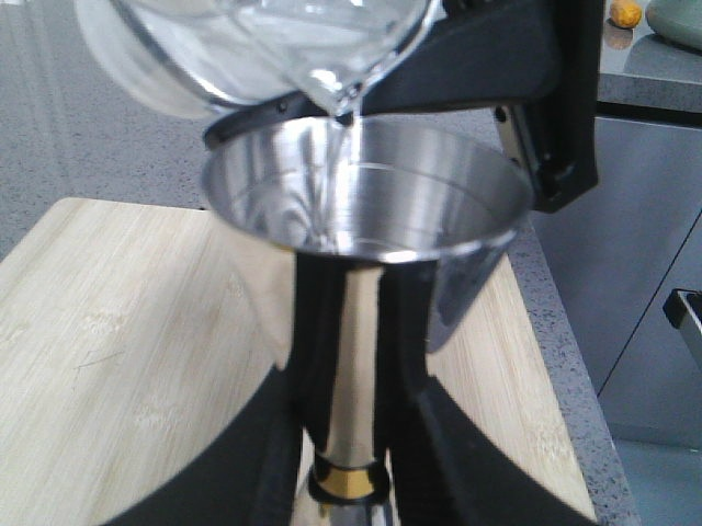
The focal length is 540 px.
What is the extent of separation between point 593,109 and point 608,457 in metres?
0.175

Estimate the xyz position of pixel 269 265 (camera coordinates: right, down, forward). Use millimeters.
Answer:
(-10, 3, 67)

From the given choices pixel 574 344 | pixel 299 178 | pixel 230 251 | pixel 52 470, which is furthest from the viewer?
pixel 574 344

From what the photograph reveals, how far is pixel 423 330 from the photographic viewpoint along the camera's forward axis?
7.5cm

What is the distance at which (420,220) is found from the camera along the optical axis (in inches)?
3.90

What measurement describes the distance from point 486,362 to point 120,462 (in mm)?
162

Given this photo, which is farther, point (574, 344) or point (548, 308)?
point (548, 308)

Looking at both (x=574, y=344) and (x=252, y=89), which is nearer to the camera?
(x=252, y=89)

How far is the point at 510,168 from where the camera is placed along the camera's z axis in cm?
8.8

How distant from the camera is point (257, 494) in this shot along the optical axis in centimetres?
6.7

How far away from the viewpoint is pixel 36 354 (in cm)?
24.0

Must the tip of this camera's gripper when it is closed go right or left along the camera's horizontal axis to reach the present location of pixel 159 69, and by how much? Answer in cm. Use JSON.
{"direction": "left", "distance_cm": 4.0}

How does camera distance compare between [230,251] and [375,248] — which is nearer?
[230,251]

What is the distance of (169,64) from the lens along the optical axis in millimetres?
112

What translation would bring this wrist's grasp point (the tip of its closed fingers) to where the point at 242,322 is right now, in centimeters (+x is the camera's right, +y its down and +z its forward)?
(-5.3, 0.7, 15.0)

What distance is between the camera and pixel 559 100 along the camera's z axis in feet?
0.459

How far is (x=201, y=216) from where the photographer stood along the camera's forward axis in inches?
13.24

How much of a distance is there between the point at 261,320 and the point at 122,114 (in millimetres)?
464

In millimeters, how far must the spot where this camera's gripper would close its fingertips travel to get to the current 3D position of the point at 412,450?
26

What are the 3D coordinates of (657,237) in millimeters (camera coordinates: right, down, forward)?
(504, -6, 900)

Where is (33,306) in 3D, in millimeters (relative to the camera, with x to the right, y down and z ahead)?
(-153, 31, 262)

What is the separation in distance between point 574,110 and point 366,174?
0.228 feet

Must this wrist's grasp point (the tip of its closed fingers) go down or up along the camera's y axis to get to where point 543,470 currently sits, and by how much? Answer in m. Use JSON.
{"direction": "down", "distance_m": 0.058}

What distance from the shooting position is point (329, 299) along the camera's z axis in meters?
0.067

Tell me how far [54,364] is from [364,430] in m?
0.198

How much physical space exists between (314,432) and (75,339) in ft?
0.642

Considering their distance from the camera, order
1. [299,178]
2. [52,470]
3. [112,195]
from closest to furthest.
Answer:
[299,178] → [52,470] → [112,195]
